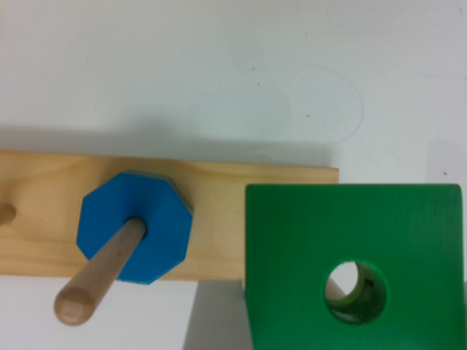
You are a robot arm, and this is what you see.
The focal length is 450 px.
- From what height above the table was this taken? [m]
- 0.331 metres
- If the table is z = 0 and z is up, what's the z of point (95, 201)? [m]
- 0.049 metres
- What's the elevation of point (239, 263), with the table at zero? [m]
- 0.019 metres
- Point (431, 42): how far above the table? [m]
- 0.000 metres
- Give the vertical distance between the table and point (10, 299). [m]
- 0.000 metres
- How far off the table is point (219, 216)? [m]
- 0.019 metres
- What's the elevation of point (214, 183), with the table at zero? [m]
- 0.019 metres
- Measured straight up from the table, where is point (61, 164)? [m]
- 0.016 metres
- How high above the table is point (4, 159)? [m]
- 0.015 metres
